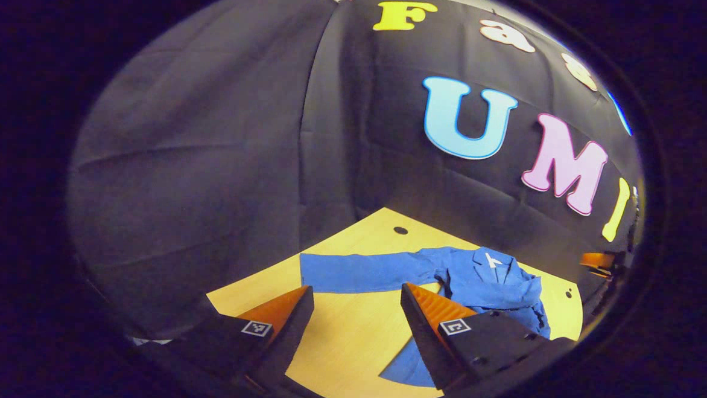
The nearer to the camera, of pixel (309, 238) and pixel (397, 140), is pixel (397, 140).
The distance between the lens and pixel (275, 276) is 0.36 meters.
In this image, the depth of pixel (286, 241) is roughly 0.72 meters.
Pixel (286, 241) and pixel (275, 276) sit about 0.38 meters from each other.
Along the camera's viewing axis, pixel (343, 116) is 0.70 meters out.
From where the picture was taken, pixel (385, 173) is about 0.70 meters away.
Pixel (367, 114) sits 0.66 meters from the camera.
